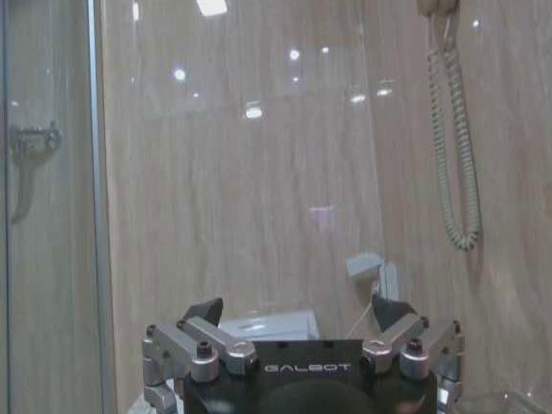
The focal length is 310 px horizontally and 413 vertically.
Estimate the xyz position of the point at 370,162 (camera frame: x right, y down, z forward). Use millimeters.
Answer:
(272, -95, 886)

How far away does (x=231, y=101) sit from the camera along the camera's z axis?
94.8 centimetres

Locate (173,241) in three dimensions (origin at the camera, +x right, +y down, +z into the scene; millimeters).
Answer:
(-298, 77, 930)

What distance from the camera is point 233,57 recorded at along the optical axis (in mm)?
956

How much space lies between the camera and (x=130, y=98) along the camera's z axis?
98.0 centimetres

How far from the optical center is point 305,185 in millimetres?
905

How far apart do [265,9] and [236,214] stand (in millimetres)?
476

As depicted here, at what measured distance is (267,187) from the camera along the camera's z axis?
91.5 cm

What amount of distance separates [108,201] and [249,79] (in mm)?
506

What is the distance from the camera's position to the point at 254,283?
0.898 meters

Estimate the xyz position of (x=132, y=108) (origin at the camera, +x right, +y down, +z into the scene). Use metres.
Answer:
(-0.436, -0.226, 0.977)

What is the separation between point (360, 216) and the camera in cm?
88.1

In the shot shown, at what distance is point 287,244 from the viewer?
899 mm

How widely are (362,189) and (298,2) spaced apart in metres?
0.466

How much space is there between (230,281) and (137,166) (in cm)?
38.6

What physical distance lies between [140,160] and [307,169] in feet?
1.656

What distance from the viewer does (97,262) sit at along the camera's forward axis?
0.934 meters

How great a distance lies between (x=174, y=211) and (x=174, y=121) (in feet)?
0.677
